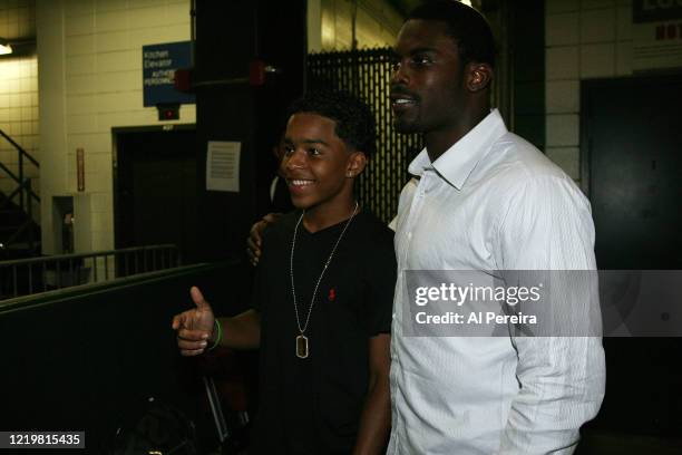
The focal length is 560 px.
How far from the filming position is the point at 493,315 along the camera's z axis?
1307 millimetres

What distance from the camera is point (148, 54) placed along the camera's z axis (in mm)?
6688

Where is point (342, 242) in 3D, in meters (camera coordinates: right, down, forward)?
(0.01, 0.05, 1.84)

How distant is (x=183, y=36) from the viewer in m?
6.50

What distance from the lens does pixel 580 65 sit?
4.29 meters

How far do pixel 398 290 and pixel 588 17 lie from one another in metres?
3.67

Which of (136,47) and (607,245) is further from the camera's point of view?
(136,47)

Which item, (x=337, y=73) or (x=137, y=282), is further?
(x=337, y=73)

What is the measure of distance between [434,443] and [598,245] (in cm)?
343

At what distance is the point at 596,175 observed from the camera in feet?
14.1

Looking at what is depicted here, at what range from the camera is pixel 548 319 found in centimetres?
116

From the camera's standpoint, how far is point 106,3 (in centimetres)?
689

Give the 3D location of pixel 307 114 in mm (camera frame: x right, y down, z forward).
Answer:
(-117, -390, 1935)

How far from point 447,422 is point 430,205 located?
54 cm

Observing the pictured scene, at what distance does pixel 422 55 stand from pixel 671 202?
352 centimetres

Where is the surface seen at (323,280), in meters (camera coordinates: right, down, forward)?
(-0.06, 0.17, 1.81)

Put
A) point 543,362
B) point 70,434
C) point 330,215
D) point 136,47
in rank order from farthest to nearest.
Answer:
point 136,47
point 70,434
point 330,215
point 543,362

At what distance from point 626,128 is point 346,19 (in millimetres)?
3832

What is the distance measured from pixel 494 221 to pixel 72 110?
7177 millimetres

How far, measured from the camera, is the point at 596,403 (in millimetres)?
1155

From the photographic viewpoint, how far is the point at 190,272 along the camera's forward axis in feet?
11.2

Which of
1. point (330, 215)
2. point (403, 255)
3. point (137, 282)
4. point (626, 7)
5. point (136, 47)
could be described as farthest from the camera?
point (136, 47)
